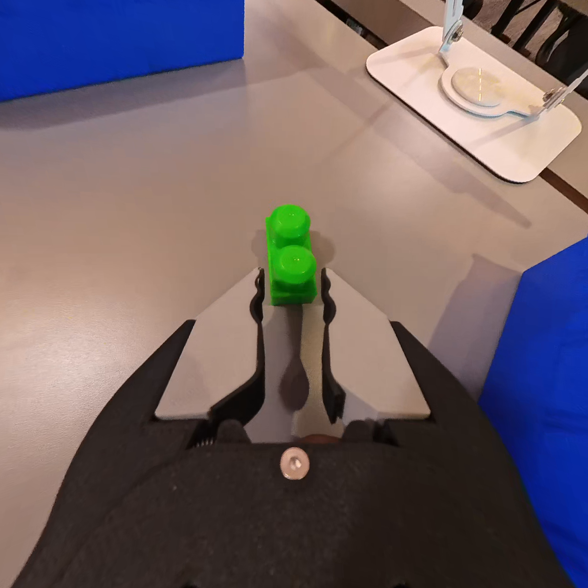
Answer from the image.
Operator: What's the depth to the green block @ column 289, row 258 (inches)?
Robot: 6
Operator: Report the depth value at the grey bench @ column 127, row 190. Report lengths in inches.
Robot: 8
Operator: Which is further into the scene, the spot at column 139, row 240 or the spot at column 165, row 577?
Robot: spot at column 139, row 240
Operator: Work out which of the spot at column 141, row 173 and the spot at column 525, row 156 is closer to the camera.
Robot: spot at column 141, row 173
